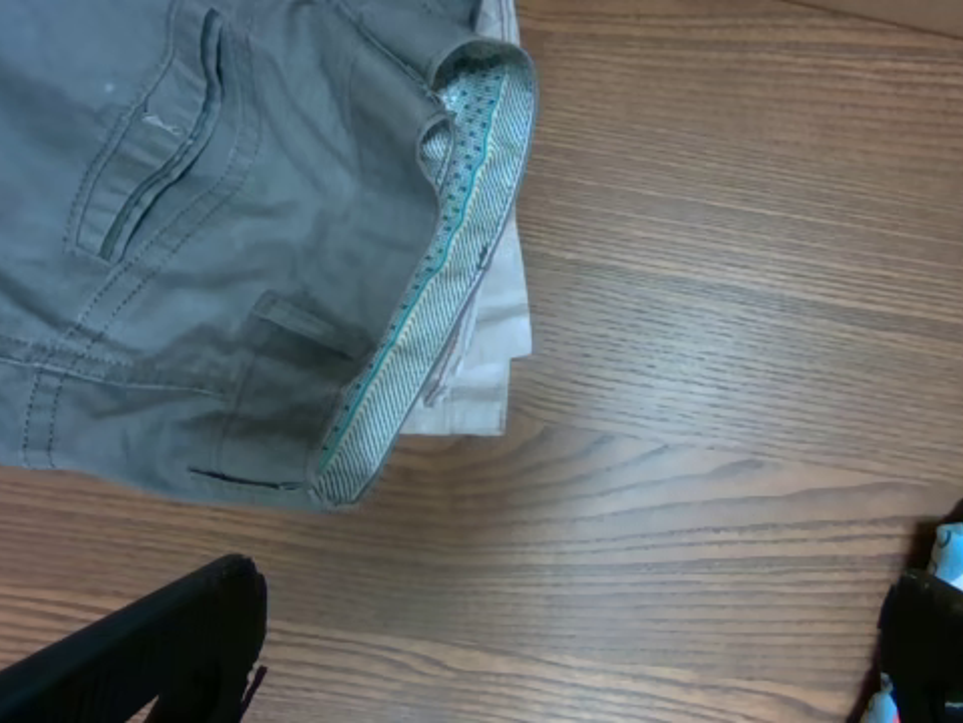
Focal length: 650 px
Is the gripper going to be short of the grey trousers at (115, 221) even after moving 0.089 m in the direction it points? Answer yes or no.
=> Yes.
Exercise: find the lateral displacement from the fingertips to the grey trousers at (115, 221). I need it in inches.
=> Left 7.0 in.
